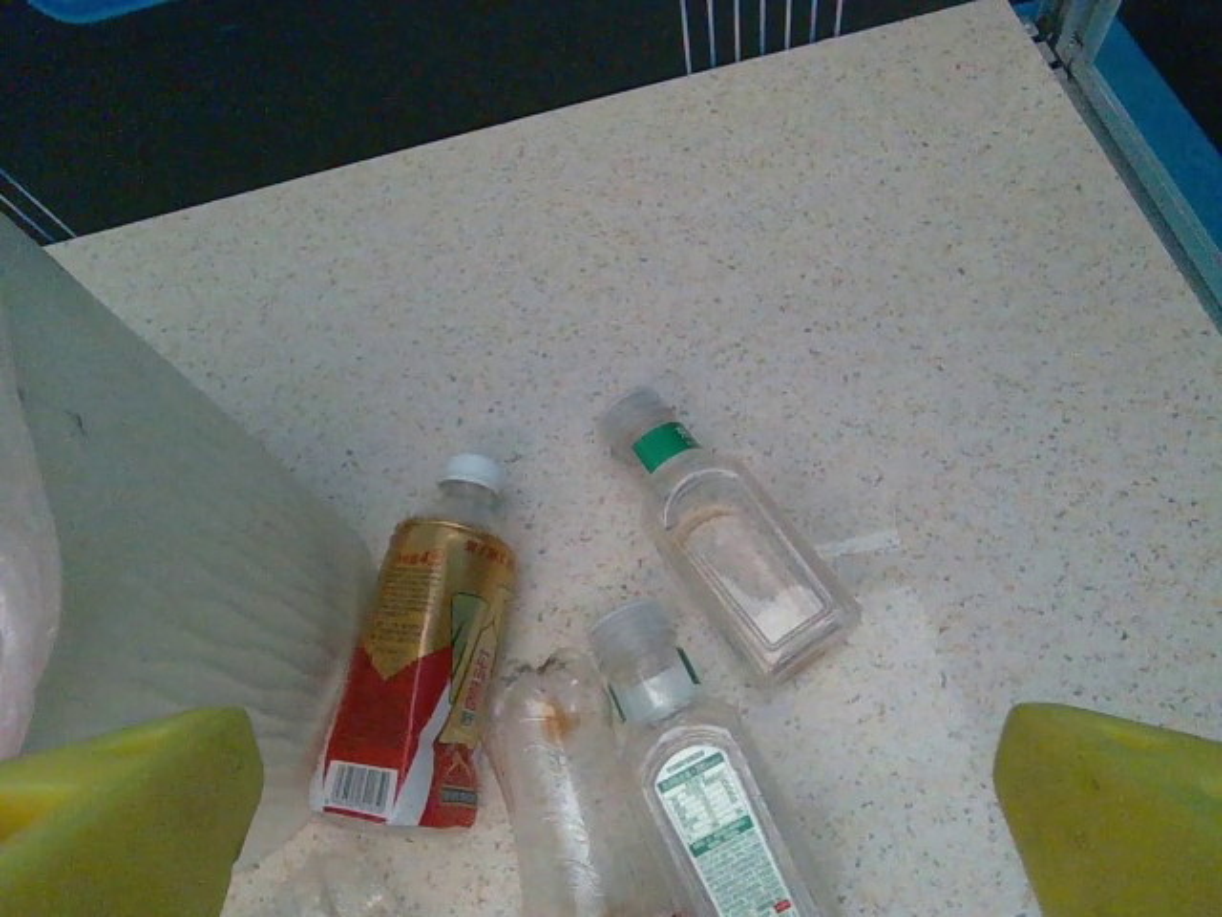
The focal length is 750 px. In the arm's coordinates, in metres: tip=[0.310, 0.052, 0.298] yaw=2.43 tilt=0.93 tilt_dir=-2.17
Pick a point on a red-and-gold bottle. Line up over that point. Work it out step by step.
Red-and-gold bottle: pixel (419, 658)
Spot straight below the gripper: (715, 809)
Offset right in the picture ≈ -0.126 m
Offset up in the picture ≈ 0.062 m
Picture right, in the arm's axes = (cos(yaw), sin(yaw)) = (cos(2.43), sin(2.43)) = (-0.757, 0.653)
Picture up, in the arm's axes = (-sin(yaw), cos(yaw)) = (-0.653, -0.757)
Move = offset right · picture right + offset up · picture up = -0.126 · (-0.757, 0.653) + 0.062 · (-0.653, -0.757) = (0.055, -0.129) m
New position = tip + move = (0.310, 0.052) + (0.055, -0.129) = (0.365, -0.077) m
Length of the move = √(0.055² + (-0.129)²) = 0.140 m
Lined up to begin with (within 0.02 m)? 0.140 ≥ 0.02, so no
